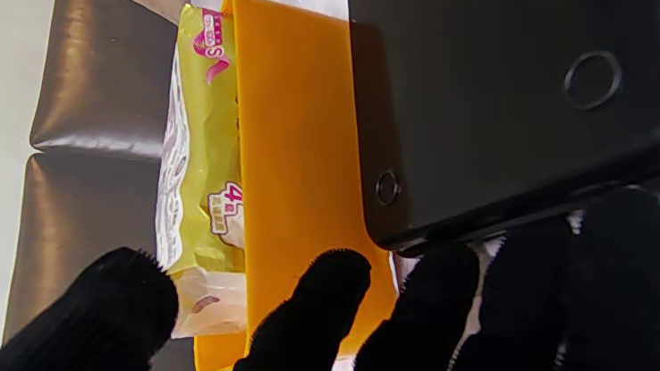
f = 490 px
<question>the camera and the wrapper located at 201,154 less than 120 millimetres apart? Write 1 for yes and 0 for no.</question>
<answer>0</answer>
<question>Is distance camera to the surface at 499,5 smaller than 55 millimetres? Write 1 for yes and 0 for no.</question>
<answer>0</answer>
<question>Give me the range from the camera to the surface at 310,209.</question>
<answer>188 millimetres or so.</answer>
<question>Relative to the camera, is the surface at 467,170 nearer than the surface at 134,29? Write 1 for yes and 0 for no.</question>
<answer>1</answer>
<question>Which is farther out, the surface at 357,94 or the surface at 573,151?</question>
<answer>That's the surface at 357,94.</answer>
<question>How far is the surface at 148,21 from where the picture was taken?</question>
<answer>About 673 millimetres.</answer>
<question>Tell me how far it is between the wrapper located at 201,154 and the surface at 134,29.</question>
<answer>Somewhere around 545 millimetres.</answer>
